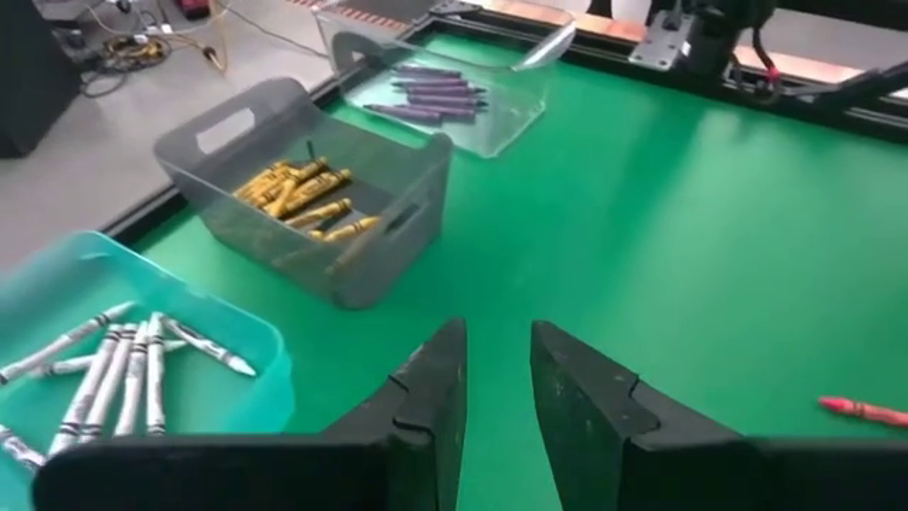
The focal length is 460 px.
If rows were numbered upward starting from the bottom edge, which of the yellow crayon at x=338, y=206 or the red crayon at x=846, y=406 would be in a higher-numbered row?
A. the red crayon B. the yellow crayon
B.
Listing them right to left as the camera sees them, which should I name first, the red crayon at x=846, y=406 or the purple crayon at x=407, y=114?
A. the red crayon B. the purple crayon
A.
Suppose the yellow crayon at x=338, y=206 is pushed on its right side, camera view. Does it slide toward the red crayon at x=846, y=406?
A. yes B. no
B.
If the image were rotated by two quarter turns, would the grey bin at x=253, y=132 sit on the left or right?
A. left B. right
B.
